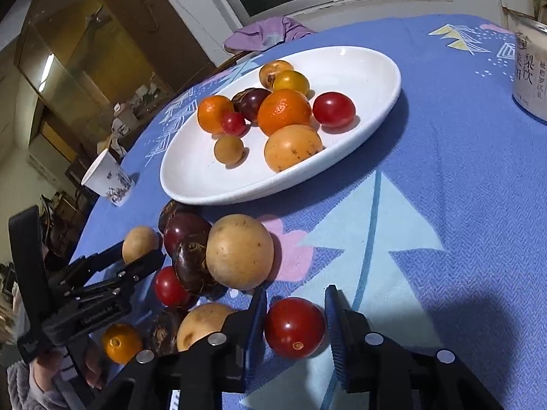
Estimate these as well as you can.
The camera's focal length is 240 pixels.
how wide would u say the red tomato located at (294, 328) is
Answer in cm. Roughly is fine. Use a full sentence.
=> To grasp the red tomato located at (294, 328), the gripper must open about 3 centimeters.
Which lies at the greater depth: the small orange located at (121, 342) or the red tomato located at (294, 328)? Use a full sentence.
=> Of the small orange located at (121, 342) and the red tomato located at (294, 328), the one with the larger depth is the small orange.
How far apart are the tan fruit located at (239, 251) and the red tomato located at (294, 328) in real space, point to point? Answer in cm. Roughly is fine. Use a full sentence.
=> A straight line from the tan fruit located at (239, 251) to the red tomato located at (294, 328) would be 5 centimeters long.
